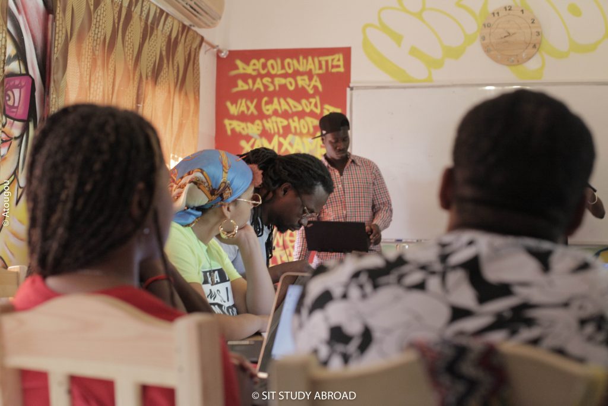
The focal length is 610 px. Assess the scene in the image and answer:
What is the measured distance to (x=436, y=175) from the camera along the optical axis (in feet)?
13.9

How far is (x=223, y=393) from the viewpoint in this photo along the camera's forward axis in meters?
0.71

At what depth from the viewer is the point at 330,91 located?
4.43m

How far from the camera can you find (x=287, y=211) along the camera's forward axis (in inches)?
95.6

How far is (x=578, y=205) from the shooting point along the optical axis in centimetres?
79

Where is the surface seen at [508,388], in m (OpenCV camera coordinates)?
(0.19, 0.17, 0.56)

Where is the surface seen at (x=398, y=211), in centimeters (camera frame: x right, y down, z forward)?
(66, 6, 430)

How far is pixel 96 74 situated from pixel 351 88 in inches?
76.3

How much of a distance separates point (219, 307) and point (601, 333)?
1292 mm

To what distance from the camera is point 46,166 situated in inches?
32.4

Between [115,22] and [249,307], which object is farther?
[115,22]

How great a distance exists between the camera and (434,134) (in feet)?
14.0

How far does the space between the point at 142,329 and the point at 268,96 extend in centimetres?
396

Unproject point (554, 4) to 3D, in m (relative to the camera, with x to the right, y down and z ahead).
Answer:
(1.71, -1.36, 4.20)

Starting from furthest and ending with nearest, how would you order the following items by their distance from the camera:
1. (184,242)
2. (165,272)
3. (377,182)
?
(377,182) > (184,242) > (165,272)

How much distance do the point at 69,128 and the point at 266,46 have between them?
12.5ft

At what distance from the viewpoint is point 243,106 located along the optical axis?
455 cm

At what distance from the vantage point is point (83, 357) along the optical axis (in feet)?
2.32

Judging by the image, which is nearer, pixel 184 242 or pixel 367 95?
pixel 184 242

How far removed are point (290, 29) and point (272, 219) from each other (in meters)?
2.41

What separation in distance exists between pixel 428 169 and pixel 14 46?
274 cm

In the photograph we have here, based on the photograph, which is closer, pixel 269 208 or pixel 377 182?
pixel 269 208

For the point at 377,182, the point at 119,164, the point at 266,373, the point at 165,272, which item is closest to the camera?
the point at 119,164
